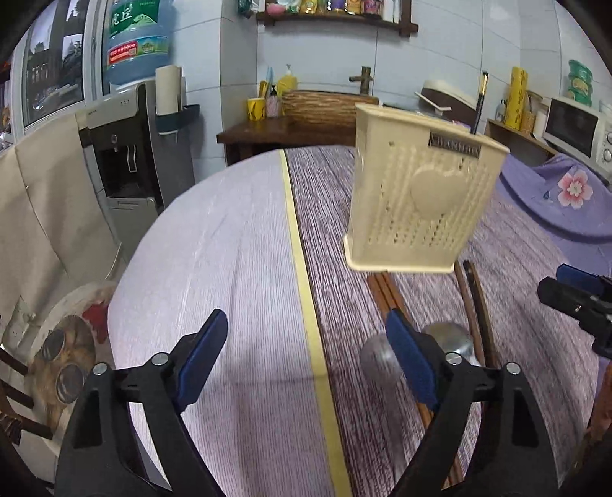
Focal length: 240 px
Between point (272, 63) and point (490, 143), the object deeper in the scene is point (272, 63).
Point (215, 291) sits 8.2 inches from the camera.
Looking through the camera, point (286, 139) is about 28.9 inches away.
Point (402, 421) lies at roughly 4.7 inches from the camera.
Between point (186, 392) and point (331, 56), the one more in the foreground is point (186, 392).
